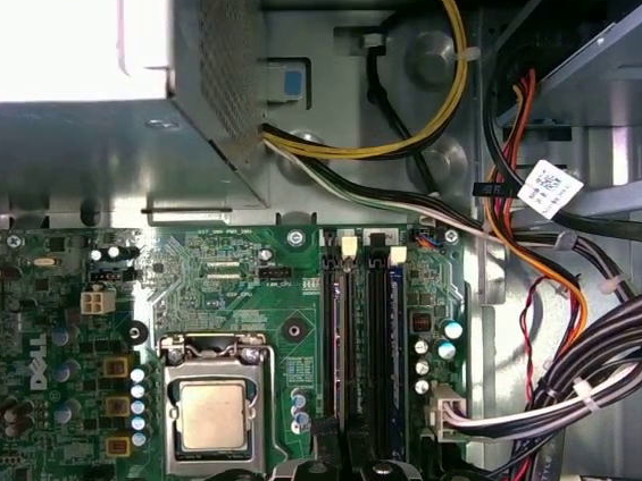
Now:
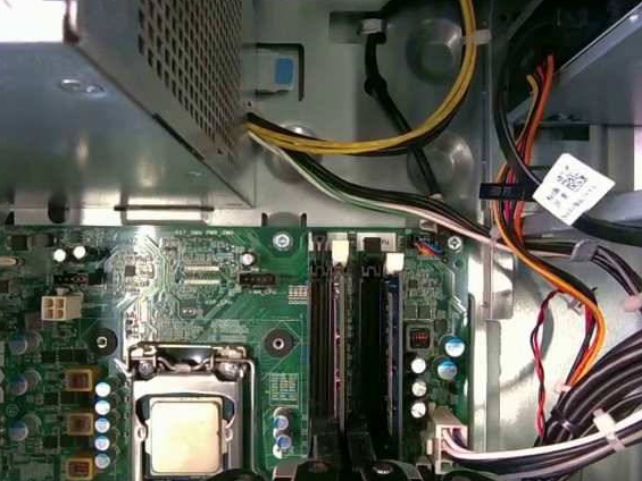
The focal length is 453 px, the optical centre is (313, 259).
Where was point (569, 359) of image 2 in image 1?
[557, 339]
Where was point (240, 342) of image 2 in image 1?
[260, 330]
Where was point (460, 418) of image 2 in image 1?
[459, 392]
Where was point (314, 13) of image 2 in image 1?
[319, 28]
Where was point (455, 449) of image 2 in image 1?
[455, 419]
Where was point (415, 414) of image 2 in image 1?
[419, 391]
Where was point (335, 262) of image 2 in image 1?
[345, 256]
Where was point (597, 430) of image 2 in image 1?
[576, 395]
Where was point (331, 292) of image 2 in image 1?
[341, 283]
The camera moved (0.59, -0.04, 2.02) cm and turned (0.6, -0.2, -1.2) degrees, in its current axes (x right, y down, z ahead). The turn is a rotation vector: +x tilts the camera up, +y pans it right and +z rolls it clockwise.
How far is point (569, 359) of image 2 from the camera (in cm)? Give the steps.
In image 1: (557, 339)
Lens distortion: small
With the camera's turn undone = (557, 339) rotated by (-0.6, 0.2, 1.2) degrees = (558, 349)
Disparity in x = 558 − 569 = -11 px
Pixels from centre = 558 − 313 = 245 px
Depth = (focal length × move right − pixels from centre × move ahead) ÷ disparity = (453 × 0.59 − 245 × 2.02) ÷ (-11) = (267.27 − 494.9) ÷ (-11) = -227.63 ÷ (-11) = 20.7 cm
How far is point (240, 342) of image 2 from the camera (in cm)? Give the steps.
In image 1: (260, 330)
Lens distortion: small
With the camera's turn undone = (260, 330) rotated by (-0.6, 0.2, 1.2) degrees = (260, 334)
Disparity in x = 260 − 240 = 20 px
Pixels from centre = 260 − 313 = -53 px
Depth = (focal length × move right − pixels from centre × move ahead) ÷ disparity = (453 × 0.59 − (-53) × 2.02) ÷ 20 = (267.27 − (-107.06)) ÷ 20 = 374.33 ÷ 20 = 18.7 cm
